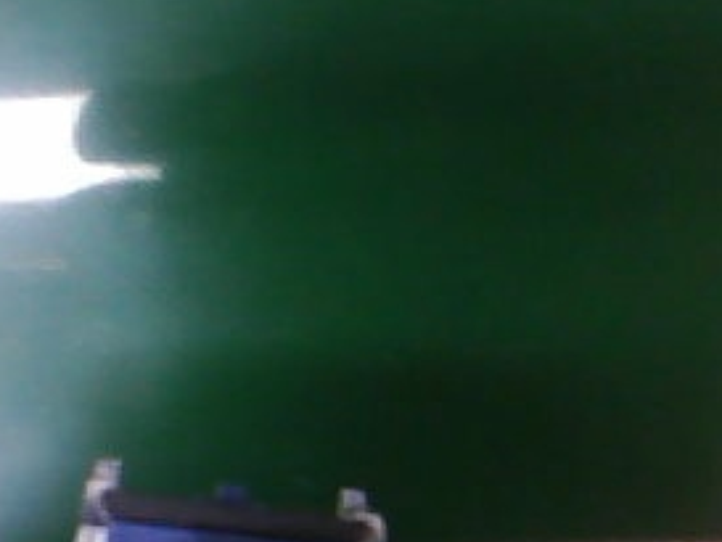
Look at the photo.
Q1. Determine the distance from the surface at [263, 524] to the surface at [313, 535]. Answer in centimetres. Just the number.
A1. 0.5

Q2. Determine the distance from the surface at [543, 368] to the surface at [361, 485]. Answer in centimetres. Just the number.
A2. 3.4

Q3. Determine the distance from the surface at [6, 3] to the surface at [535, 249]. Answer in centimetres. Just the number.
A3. 9.0

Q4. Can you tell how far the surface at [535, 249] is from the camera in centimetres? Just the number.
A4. 20.8

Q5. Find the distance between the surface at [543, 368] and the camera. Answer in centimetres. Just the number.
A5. 21.0

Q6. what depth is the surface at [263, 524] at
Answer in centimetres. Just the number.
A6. 12.8

